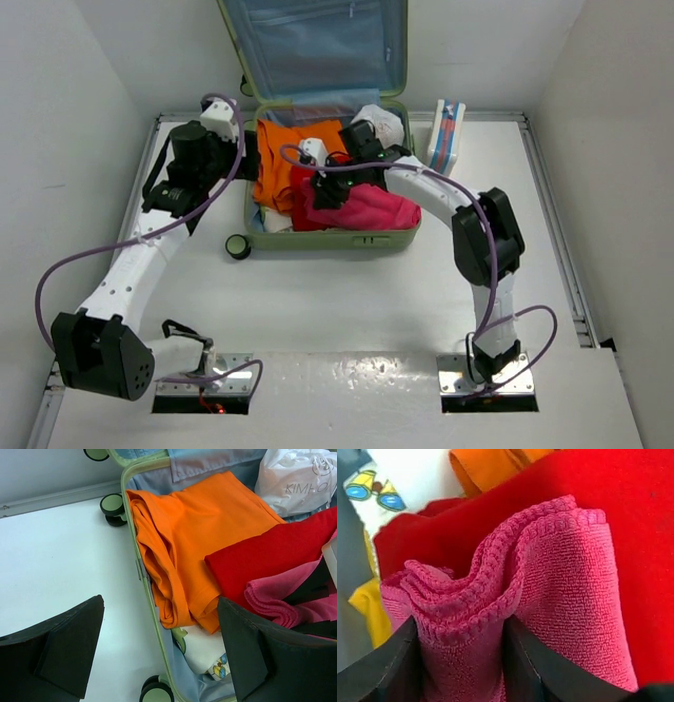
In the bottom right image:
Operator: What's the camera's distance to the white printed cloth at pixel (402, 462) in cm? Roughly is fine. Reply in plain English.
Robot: Maybe 22 cm.
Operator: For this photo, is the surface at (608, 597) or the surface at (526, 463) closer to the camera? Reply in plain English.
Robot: I'd say the surface at (608, 597).
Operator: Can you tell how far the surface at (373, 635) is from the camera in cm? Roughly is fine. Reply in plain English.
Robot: Somewhere near 23 cm.
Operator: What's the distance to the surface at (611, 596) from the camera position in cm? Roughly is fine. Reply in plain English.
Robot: Looks like 13 cm.
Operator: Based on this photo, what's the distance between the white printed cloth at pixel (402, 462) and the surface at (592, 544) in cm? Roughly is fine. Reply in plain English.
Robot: About 14 cm apart.
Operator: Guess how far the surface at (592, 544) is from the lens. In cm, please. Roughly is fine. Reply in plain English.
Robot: Roughly 13 cm.
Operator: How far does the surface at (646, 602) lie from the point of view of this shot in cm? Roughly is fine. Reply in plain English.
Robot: It's roughly 15 cm from the lens.
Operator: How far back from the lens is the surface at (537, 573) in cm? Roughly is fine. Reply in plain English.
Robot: Looks like 13 cm.
